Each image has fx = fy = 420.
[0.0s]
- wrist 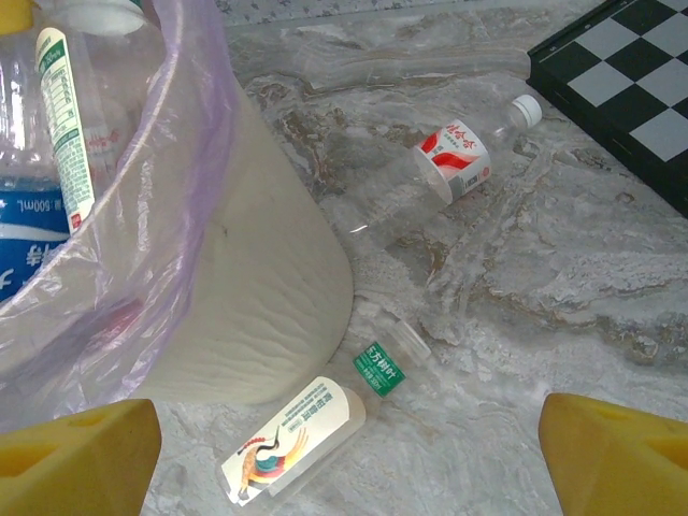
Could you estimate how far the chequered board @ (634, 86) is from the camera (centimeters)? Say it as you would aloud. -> thirty-eight centimetres
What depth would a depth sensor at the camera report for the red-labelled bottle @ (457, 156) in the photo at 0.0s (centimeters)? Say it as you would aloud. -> thirty-nine centimetres
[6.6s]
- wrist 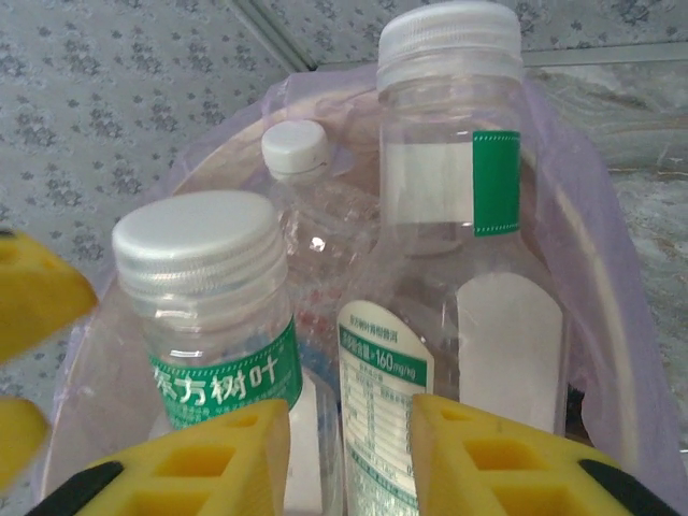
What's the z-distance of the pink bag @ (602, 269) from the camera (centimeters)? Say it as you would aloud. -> ten centimetres
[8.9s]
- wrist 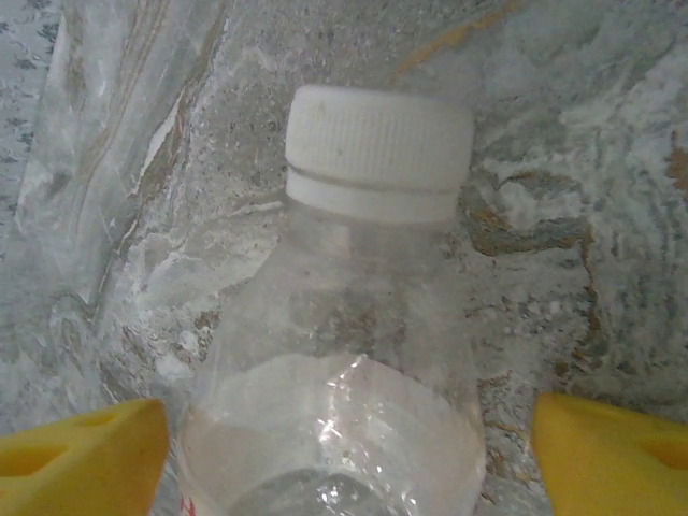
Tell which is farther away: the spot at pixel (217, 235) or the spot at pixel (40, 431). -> the spot at pixel (217, 235)
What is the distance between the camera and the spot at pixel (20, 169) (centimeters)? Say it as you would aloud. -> thirty-five centimetres
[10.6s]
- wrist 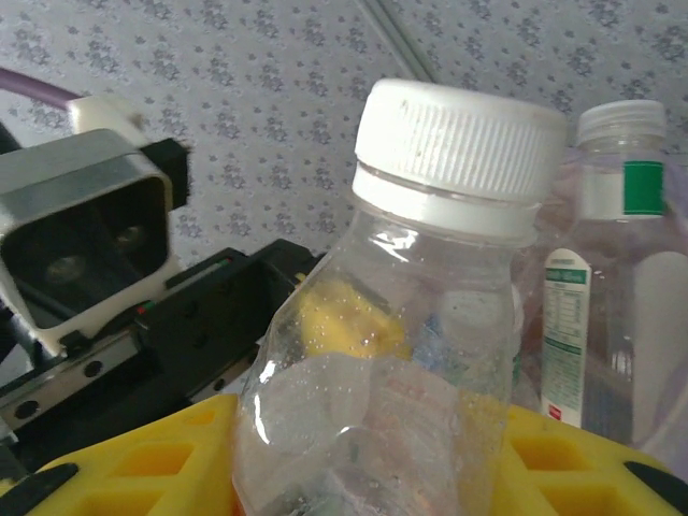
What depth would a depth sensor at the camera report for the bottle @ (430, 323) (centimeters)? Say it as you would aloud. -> eight centimetres
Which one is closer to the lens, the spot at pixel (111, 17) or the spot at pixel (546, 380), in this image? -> the spot at pixel (546, 380)
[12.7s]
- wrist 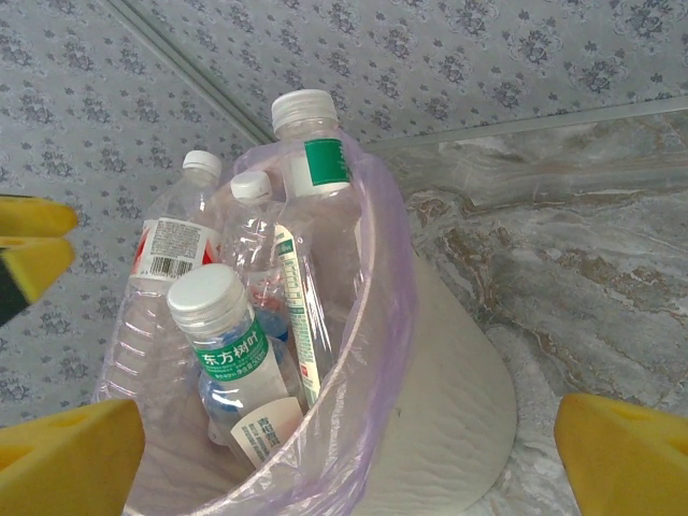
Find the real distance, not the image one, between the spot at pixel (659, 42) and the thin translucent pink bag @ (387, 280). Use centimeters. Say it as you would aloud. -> forty-seven centimetres
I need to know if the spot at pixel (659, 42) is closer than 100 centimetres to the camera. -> yes
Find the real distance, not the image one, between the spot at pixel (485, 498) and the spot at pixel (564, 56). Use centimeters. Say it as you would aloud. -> fifty-one centimetres
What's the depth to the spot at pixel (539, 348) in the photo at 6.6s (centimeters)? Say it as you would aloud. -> ten centimetres
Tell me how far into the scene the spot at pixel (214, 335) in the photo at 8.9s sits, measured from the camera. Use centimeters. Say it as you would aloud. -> eighteen centimetres
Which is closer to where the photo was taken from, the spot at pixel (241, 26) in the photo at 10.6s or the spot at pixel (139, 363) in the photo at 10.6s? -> the spot at pixel (139, 363) in the photo at 10.6s
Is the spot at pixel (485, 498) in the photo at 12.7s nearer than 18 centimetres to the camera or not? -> no
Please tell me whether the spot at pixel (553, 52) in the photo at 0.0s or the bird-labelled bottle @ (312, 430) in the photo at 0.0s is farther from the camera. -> the spot at pixel (553, 52) in the photo at 0.0s
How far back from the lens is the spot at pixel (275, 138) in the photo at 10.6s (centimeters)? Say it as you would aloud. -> seventy-six centimetres
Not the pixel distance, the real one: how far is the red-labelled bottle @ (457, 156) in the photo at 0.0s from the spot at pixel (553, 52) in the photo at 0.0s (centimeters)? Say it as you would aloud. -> sixteen centimetres
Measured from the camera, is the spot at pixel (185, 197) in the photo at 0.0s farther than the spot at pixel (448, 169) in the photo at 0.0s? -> no
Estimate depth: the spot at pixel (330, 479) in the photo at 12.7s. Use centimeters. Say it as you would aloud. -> nineteen centimetres
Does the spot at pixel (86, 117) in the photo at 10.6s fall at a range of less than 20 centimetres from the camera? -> yes
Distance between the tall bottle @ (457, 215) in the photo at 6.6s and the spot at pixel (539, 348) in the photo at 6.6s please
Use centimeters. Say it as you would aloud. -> four centimetres
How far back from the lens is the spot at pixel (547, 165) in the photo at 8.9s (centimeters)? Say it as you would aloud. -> nine centimetres
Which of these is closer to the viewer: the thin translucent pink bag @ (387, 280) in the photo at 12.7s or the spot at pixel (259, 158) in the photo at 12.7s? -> the thin translucent pink bag @ (387, 280) in the photo at 12.7s
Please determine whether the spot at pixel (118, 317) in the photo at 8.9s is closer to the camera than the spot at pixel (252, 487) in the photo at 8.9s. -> no
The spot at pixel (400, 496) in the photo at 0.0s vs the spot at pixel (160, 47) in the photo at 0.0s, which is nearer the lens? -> the spot at pixel (160, 47) in the photo at 0.0s
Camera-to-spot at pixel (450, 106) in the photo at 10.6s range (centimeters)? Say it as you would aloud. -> seven centimetres
